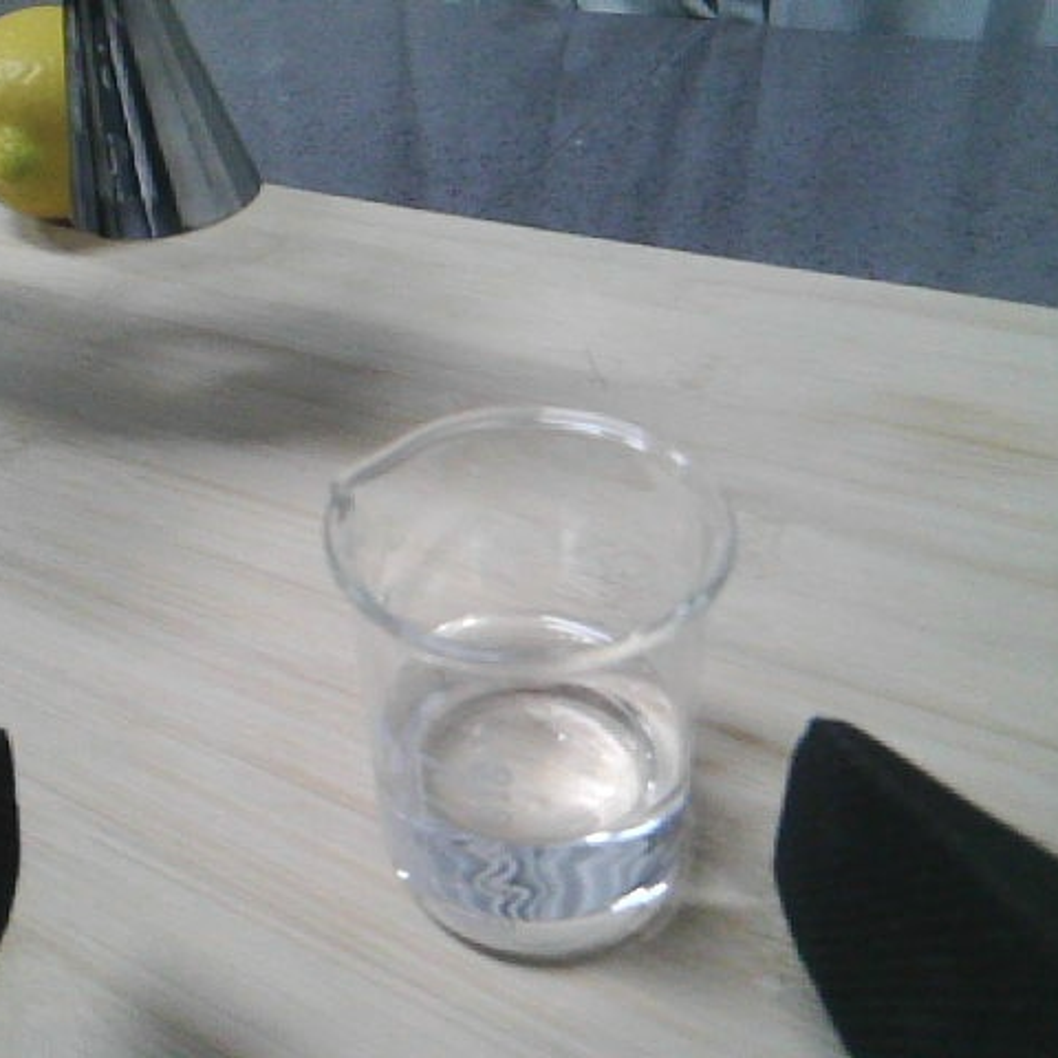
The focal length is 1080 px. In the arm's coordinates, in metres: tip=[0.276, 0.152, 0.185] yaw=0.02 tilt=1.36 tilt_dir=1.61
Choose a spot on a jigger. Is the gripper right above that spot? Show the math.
Jigger: at (162, 166)
Spot straight below the gripper: (460, 1030)
Error right in the picture ~ -0.047 m
Error up in the picture ~ 0.147 m
Picture right, in the arm's axes = (cos(yaw), sin(yaw)) = (cos(0.02), sin(0.02)) = (1.000, 0.020)
Picture up, in the arm's axes = (-sin(yaw), cos(yaw)) = (-0.020, 1.000)
Move = error right * picture right + error up * picture up = -0.047 * (1.000, 0.020) + 0.147 * (-0.020, 1.000) = (-0.050, 0.146) m
Target = tip + move = (0.276, 0.152) + (-0.050, 0.146) = (0.226, 0.298) m
Distance to move = sqrt((-0.050)**2 + 0.146**2) = 0.154 m
Lined up (within 0.02 m)? 0.154 >= 0.02, so no
